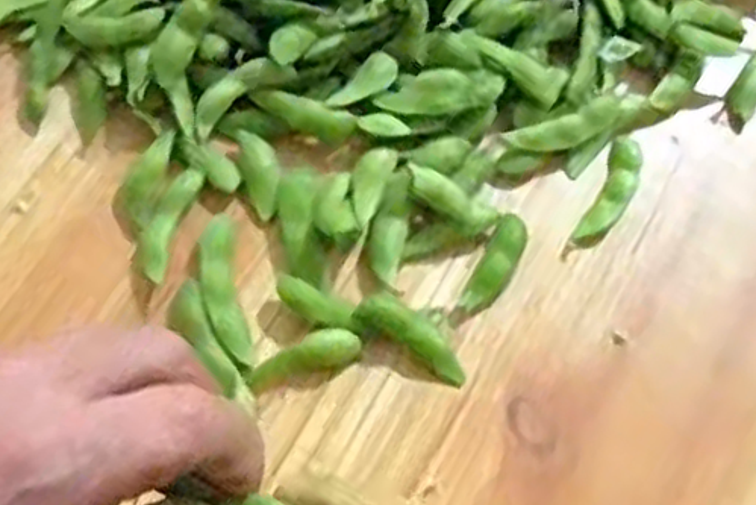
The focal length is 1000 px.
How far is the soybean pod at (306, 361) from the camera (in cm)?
32.8
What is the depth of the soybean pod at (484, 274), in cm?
34.7
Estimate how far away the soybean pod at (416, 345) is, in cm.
33.1
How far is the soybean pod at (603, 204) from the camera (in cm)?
36.3
